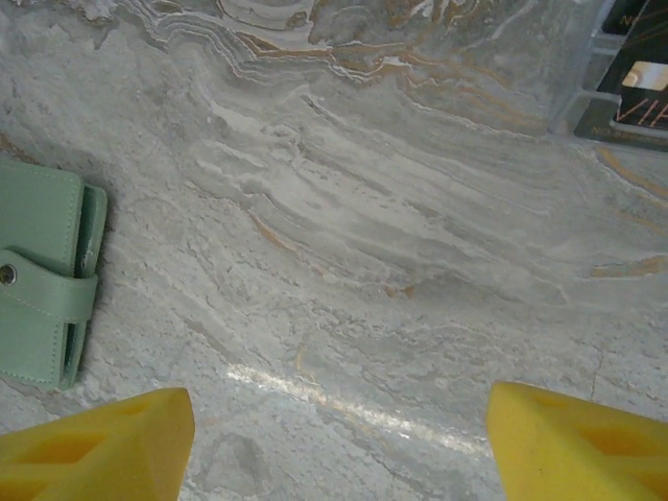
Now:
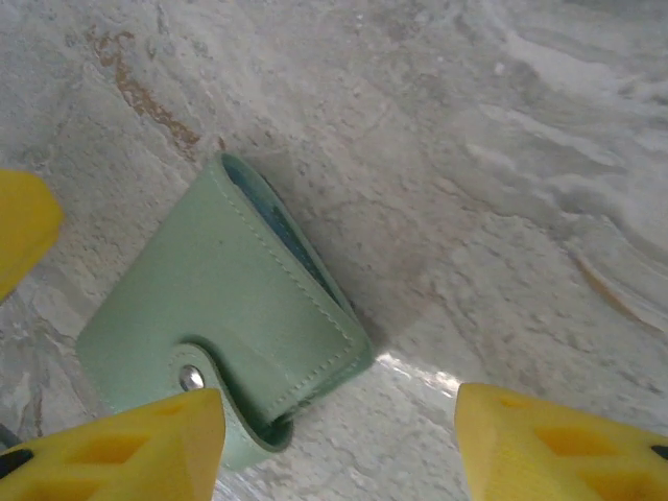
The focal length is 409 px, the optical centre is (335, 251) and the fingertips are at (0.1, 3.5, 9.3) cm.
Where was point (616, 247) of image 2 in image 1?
[270, 210]
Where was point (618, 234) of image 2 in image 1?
[270, 202]
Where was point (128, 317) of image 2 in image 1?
out of view
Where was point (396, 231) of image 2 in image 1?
[166, 214]
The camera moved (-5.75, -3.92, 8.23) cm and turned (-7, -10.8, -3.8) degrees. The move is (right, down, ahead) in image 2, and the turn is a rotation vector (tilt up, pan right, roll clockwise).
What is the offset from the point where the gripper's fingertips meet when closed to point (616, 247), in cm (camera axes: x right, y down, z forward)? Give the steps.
In image 1: (270, 210)
Lens distortion: small
Corrected for the turn = (270, 210) rotated by (7, 10.8, 3.8) degrees = (352, 158)
Shift in x = 352 - 616 = -264 px
Pixels from centre = 352 - 335 = 17 px
Depth = (focal length × move right - pixels from centre × move ahead) / shift = (409 × (-5.75) - 17 × 8.23) / (-264) = (-2351.75 - 139.91) / (-264) = -2491.66 / (-264) = 9.4 cm
Right of the camera = (x - centre x) × depth / focal length = (616 - 335) × 9.4 / 409 = 6.5 cm
Down from the camera = (y - centre y) × depth / focal length = (247 - 251) × 9.4 / 409 = -0.1 cm
From the fingertips = (right, down, depth) - fingertips = (6.5, -0.1, 9.4) - (0.1, 3.5, 9.3) = (6.4, -3.6, 0.1) cm
Between the fingers? no
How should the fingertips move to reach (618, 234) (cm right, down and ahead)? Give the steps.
In image 1: (270, 202)
Lens distortion: small
Corrected for the turn = (270, 202) rotated by (7, 10.8, 3.8) degrees = (352, 149)
Shift in x = 352 - 618 = -266 px
Pixels from centre = 352 - 335 = 17 px
Depth = (focal length × move right - pixels from centre × move ahead) / shift = (409 × (-5.75) - 17 × 8.23) / (-266) = (-2351.75 - 139.91) / (-266) = -2491.66 / (-266) = 9.4 cm
Right of the camera = (x - centre x) × depth / focal length = (618 - 335) × 9.4 / 409 = 6.5 cm
Down from the camera = (y - centre y) × depth / focal length = (234 - 251) × 9.4 / 409 = -0.4 cm
From the fingertips = (right, down, depth) - fingertips = (6.5, -0.4, 9.4) - (0.1, 3.5, 9.3) = (6.4, -3.9, 0.1) cm
Between the fingers? no
